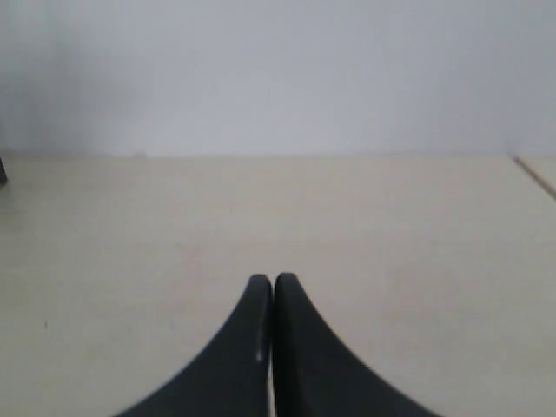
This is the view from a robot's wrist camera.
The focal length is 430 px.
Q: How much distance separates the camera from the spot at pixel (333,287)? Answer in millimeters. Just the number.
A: 406
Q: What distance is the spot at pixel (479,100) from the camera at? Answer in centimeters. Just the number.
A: 63.5
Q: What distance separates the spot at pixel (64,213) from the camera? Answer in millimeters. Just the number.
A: 538
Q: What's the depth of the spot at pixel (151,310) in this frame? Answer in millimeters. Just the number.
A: 387
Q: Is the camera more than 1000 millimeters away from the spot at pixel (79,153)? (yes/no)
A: no
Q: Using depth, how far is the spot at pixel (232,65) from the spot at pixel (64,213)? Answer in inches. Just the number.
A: 11.8
